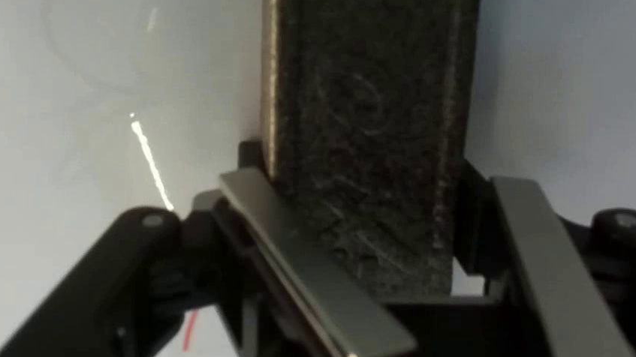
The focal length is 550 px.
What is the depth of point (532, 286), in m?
0.090
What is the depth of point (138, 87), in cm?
16.1
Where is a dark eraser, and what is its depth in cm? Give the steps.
Location: (369, 7)
Opposite edges: (262, 119), (465, 124)
Size in pixels = √((465 − 262)² + (124 − 119)²) = 203 px
Actual size ≈ 5.0 cm
Depth = focal length × actual size ÷ size in pixels = 550 × 5.0 ÷ 203 = 13.5 cm
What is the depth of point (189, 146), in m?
0.165
